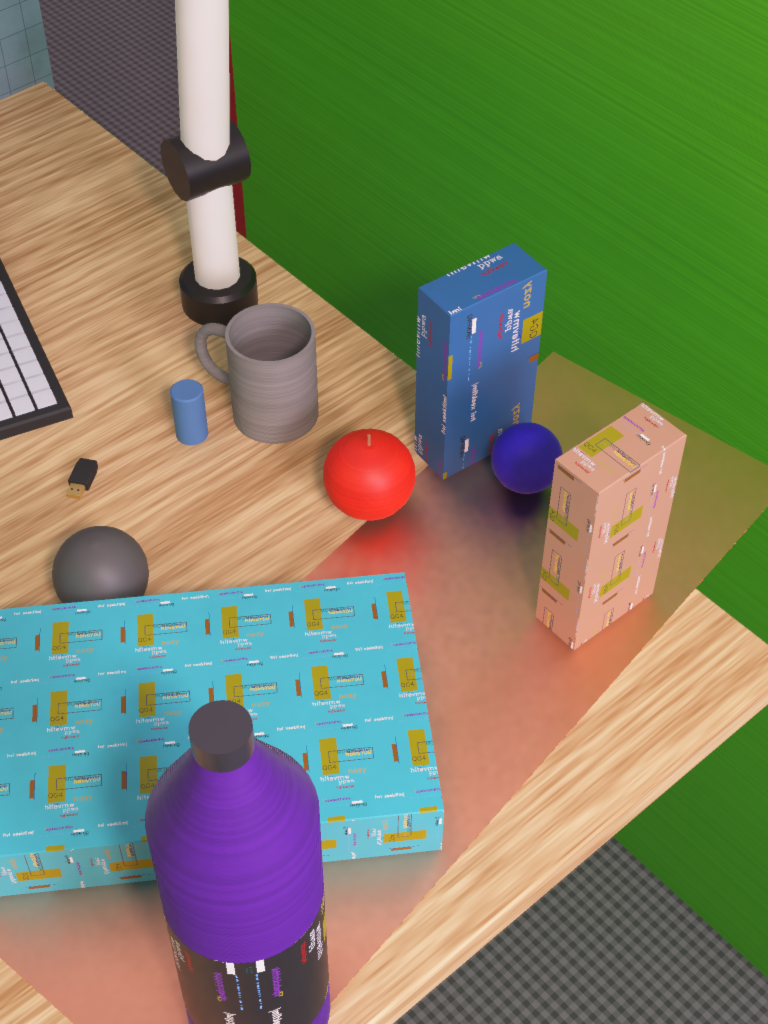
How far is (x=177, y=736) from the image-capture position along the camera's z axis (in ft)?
3.342

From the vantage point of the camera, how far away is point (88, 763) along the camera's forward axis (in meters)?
1.005

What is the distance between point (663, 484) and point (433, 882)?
1.020 ft

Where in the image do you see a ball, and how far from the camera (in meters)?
[99,566], 1.098 meters

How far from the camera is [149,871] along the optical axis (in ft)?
3.269

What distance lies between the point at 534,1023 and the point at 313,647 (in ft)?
3.320

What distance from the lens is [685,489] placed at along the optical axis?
4.055 ft

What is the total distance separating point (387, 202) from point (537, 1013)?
1.001m

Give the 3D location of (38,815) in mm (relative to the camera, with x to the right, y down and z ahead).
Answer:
(-220, 193, 979)

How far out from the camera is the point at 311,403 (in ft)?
4.135

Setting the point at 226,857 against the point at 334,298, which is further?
the point at 334,298

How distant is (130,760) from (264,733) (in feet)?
0.293

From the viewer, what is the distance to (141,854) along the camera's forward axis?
97.9cm

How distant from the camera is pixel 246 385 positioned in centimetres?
122.7

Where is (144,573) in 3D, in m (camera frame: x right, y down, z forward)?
(-0.175, 0.045, 1.123)

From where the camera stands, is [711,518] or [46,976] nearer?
[46,976]

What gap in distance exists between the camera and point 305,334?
4.109 ft

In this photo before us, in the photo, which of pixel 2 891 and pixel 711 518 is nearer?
pixel 2 891
